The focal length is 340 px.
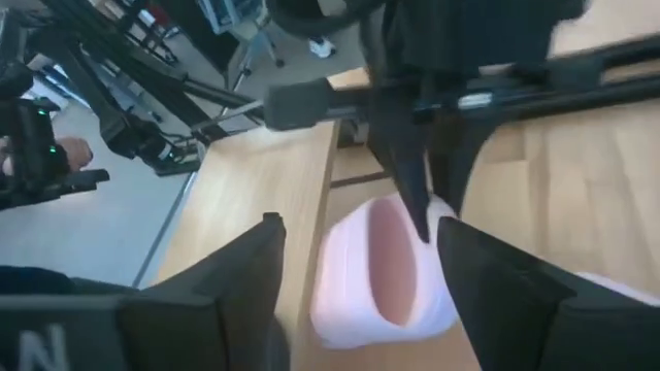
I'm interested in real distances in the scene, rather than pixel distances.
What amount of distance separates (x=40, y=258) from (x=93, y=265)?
0.663 m

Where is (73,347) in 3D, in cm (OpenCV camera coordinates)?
(-2.7, 1.7, 3.5)

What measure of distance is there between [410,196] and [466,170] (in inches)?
1.44

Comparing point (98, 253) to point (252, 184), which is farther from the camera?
point (98, 253)

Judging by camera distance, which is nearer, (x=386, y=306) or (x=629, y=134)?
(x=386, y=306)

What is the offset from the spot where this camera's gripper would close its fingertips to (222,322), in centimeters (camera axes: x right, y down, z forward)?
(-3.2, 0.9, -4.3)

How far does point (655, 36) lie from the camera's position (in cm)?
36.5

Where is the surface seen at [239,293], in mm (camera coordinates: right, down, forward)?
(-20, 24, 73)

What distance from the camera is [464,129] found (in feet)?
0.607

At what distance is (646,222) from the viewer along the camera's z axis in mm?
289

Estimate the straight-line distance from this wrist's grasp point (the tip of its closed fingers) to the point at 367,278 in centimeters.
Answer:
12.2

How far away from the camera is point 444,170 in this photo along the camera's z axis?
7.91 inches

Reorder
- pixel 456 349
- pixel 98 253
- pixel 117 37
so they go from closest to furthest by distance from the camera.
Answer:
pixel 456 349, pixel 117 37, pixel 98 253

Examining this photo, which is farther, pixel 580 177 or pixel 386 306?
pixel 580 177

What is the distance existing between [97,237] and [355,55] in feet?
7.619

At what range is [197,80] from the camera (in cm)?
50.3

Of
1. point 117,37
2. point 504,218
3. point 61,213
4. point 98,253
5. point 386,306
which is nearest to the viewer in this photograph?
point 386,306

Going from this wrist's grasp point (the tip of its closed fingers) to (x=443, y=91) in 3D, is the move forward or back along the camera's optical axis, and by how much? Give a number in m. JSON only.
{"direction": "forward", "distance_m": 0.069}

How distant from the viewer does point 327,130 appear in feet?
1.091

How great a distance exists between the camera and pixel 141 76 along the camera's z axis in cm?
49.0

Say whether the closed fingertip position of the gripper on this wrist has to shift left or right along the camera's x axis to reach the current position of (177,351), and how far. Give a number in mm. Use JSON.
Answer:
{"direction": "left", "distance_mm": 34}

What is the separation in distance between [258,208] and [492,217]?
250mm

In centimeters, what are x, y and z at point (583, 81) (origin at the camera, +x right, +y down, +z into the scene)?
(14.4, -5.8, 18.6)

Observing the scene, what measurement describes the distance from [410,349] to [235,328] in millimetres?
303

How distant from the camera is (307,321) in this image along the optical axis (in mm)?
237

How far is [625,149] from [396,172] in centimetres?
29.4

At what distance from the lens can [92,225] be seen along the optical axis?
263.8 centimetres
